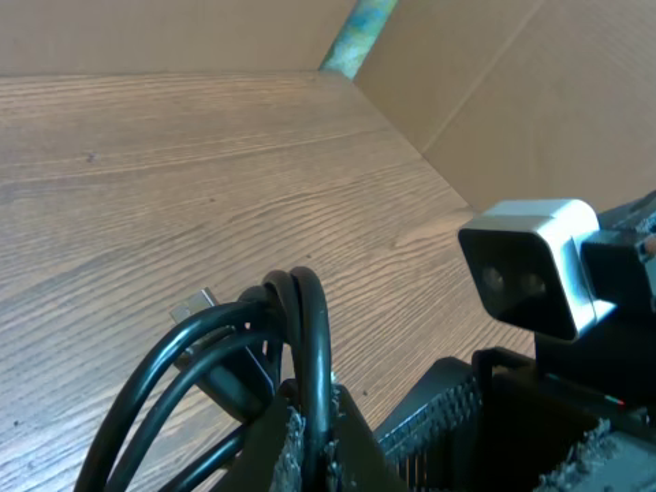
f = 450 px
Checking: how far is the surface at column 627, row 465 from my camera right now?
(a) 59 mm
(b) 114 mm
b
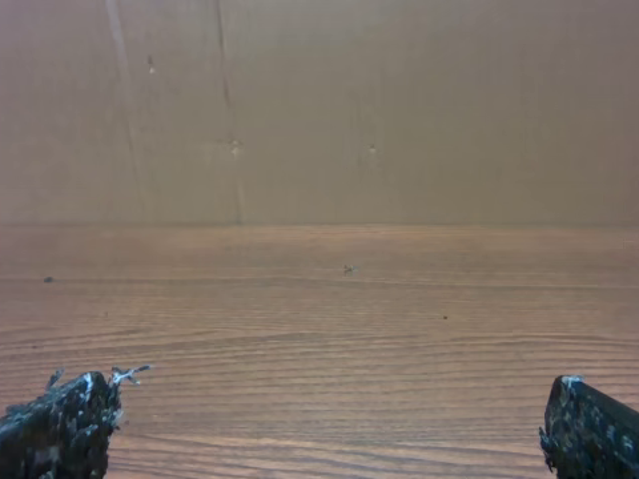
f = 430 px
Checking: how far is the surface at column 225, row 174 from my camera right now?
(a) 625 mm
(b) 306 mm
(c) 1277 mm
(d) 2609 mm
a
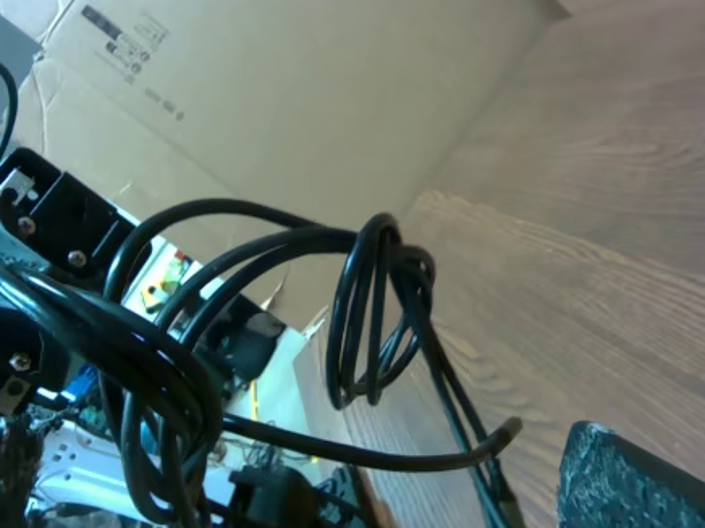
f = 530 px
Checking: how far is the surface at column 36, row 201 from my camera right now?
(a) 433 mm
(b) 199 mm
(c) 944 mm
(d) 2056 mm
b
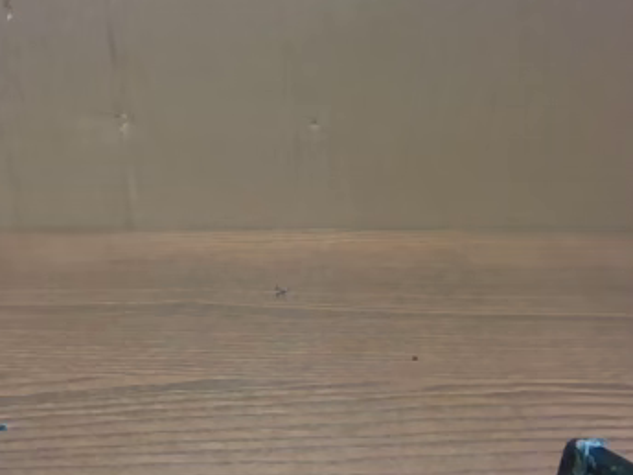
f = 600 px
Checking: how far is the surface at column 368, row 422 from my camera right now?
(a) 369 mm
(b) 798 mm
a
